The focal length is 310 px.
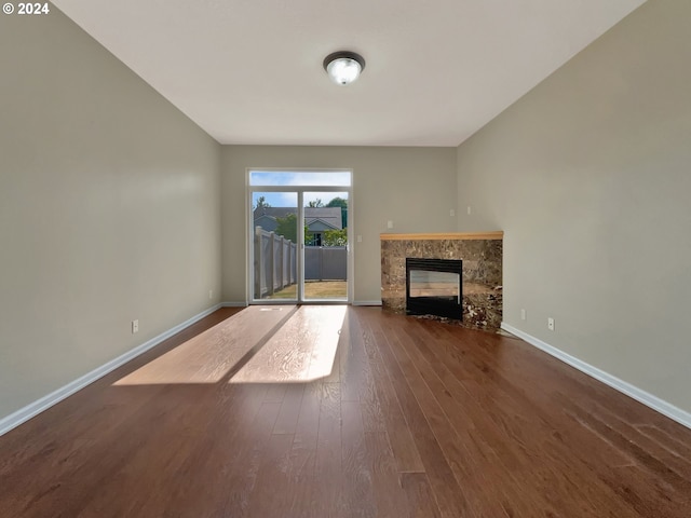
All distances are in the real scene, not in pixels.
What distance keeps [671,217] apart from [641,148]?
1.65 ft

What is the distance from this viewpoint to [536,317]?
121 inches

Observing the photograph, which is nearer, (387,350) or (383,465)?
(383,465)

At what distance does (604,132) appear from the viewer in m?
2.29

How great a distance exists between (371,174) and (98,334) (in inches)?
162

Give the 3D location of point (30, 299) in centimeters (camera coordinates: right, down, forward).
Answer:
(-190, 24, 185)

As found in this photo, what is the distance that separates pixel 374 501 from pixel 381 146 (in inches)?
188

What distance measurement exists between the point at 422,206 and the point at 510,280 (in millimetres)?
2063

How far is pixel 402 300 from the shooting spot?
186 inches

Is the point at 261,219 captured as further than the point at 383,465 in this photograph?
Yes

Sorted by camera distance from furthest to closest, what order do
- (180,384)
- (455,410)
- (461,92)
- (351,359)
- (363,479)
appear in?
(461,92) > (351,359) > (180,384) > (455,410) > (363,479)

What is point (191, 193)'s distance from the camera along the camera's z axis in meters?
3.96

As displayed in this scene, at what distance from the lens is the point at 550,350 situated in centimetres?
285

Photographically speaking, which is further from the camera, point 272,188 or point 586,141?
point 272,188

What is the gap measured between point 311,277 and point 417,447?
3.94m

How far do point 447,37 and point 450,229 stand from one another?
320cm

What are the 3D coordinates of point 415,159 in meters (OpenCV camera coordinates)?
(1.16, -1.67, 5.12)

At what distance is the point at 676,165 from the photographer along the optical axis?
5.94 feet

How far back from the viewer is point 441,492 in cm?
126

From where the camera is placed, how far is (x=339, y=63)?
2.60 meters

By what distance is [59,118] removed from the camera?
2.05m

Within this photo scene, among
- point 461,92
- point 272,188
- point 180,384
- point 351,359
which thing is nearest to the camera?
point 180,384

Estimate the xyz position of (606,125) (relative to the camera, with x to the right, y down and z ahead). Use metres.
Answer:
(1.93, -0.99, 2.27)
